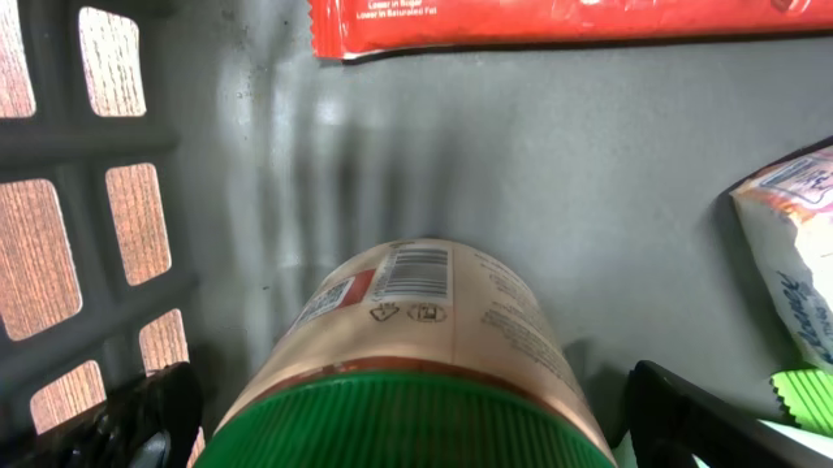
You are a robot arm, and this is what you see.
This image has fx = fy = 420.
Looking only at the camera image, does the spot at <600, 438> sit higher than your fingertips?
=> No
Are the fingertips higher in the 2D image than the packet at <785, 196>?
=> No
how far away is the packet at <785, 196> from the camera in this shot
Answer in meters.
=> Approximately 0.085 metres
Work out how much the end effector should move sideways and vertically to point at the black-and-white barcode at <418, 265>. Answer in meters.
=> Right: 0.001 metres / up: 0.026 metres
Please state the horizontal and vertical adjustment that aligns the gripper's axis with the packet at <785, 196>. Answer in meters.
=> Right: 0.076 metres / up: 0.042 metres
